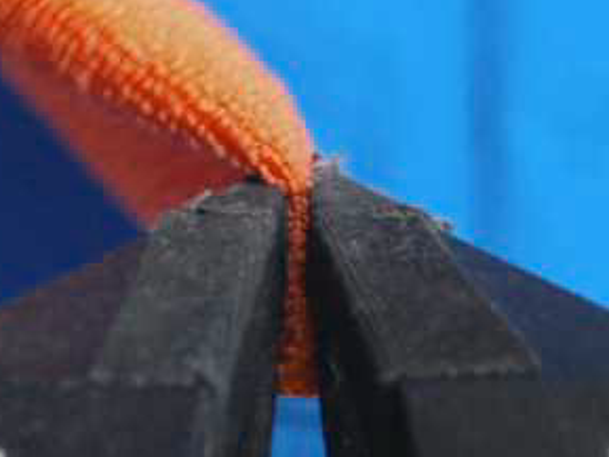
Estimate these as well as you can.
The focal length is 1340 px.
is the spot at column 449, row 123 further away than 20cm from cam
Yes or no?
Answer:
Yes.
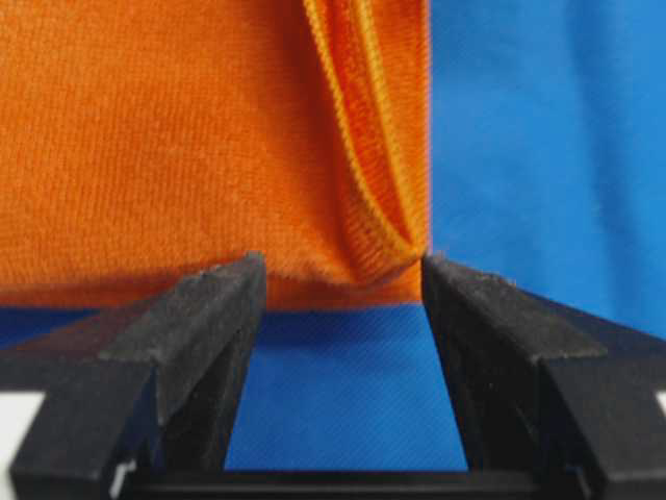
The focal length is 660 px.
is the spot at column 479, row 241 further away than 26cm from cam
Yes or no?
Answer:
No.
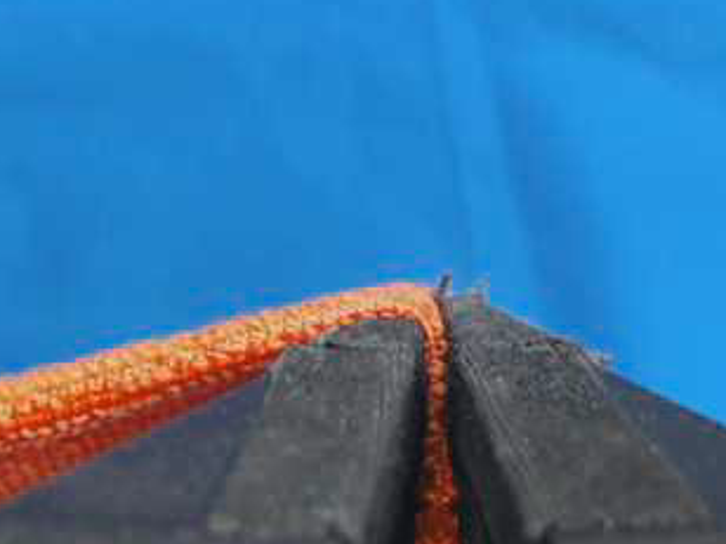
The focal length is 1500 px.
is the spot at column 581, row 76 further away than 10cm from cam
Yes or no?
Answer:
Yes.
